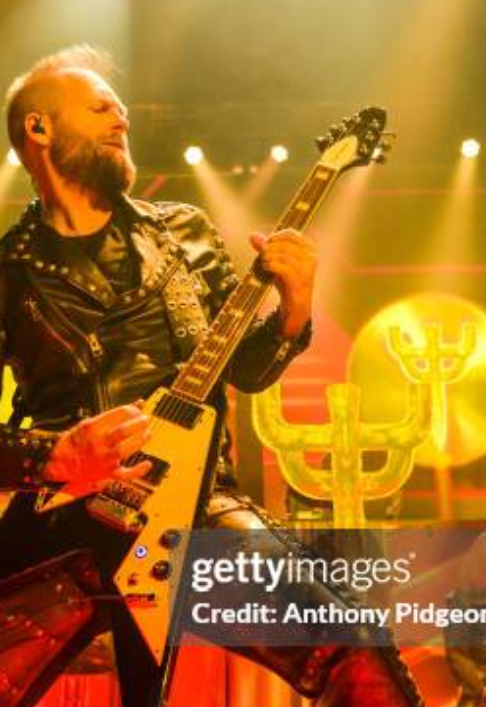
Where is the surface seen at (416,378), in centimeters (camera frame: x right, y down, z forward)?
(126, 19, 701)

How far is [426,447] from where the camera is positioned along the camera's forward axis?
8.44 metres

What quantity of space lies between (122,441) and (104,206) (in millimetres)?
768

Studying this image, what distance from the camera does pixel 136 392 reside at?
2497mm

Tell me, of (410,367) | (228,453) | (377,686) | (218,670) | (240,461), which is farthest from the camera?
(240,461)

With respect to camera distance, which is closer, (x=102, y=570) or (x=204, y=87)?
(x=102, y=570)

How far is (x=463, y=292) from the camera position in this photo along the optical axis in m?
9.06

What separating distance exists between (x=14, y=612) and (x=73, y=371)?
0.62 meters

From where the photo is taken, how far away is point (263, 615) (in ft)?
7.43

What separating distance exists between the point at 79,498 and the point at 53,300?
54cm

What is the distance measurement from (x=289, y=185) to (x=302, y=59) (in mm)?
1470

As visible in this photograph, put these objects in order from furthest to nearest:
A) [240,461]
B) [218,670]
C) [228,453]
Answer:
[240,461] → [218,670] → [228,453]

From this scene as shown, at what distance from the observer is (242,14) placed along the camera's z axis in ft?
23.7

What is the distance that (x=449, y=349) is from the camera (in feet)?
24.7

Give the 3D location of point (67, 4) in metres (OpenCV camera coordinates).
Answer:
(-1.22, -2.43, 6.86)

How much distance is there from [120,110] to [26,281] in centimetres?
65

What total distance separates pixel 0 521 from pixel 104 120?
1.21 metres

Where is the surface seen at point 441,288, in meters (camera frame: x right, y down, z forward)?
(1.87, -0.61, 9.12)

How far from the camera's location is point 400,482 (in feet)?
22.1

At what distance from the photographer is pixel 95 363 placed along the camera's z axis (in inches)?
98.4

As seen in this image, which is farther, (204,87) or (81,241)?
(204,87)

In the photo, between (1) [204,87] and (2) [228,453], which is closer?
(2) [228,453]

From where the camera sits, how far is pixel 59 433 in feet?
7.86
